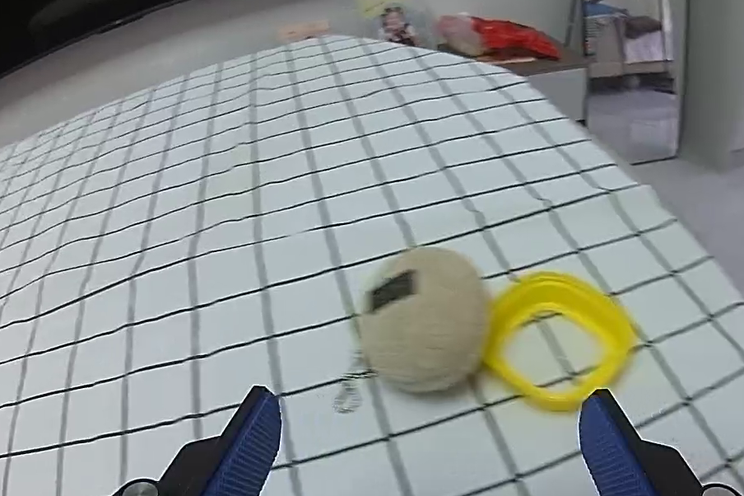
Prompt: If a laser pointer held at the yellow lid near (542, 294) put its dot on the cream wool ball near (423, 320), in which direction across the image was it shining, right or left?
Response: Left

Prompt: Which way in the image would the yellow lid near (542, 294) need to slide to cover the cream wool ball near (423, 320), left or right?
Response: Left

